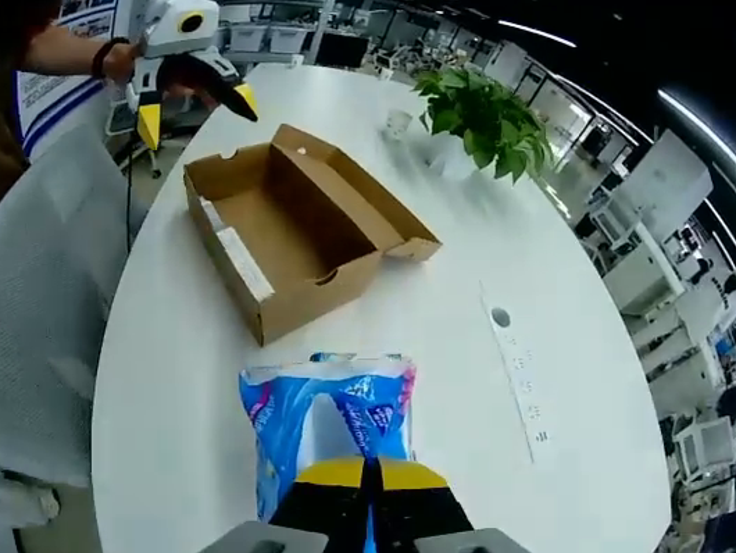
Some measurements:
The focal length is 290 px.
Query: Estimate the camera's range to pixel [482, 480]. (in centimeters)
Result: 27.7 centimeters
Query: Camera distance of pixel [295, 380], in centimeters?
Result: 13.4 centimeters
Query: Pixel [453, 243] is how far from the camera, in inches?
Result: 21.6 inches
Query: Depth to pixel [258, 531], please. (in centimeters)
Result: 4.5 centimeters
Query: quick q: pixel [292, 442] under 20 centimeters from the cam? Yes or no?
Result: yes
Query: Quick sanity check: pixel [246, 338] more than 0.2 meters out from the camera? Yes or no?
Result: yes
